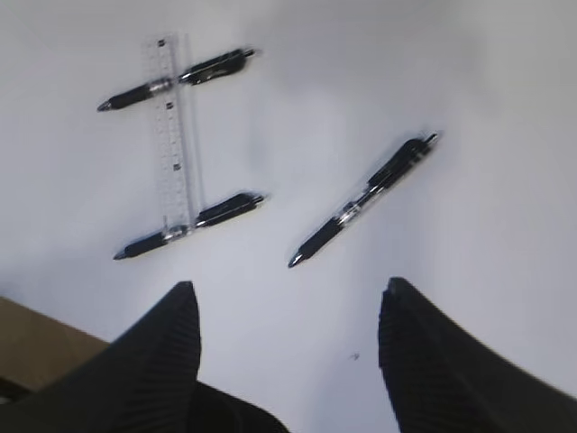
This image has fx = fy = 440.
[request] How much more must the gripper move forward for its fingers to be level with the pens near (361,199)? I need it in centimeters. No need to be exact.
[reply] 19
[request] Along the gripper's forward direction, how far do the fingertips have left to the ruler near (172,136)? I need it in centimeters. No need to be exact.
[reply] 26
[request] The pens near (361,199) on the left side of the tool?
[reply] No.
[request] Operator question: is the ruler near (172,136) on the right of the gripper?
[reply] No.
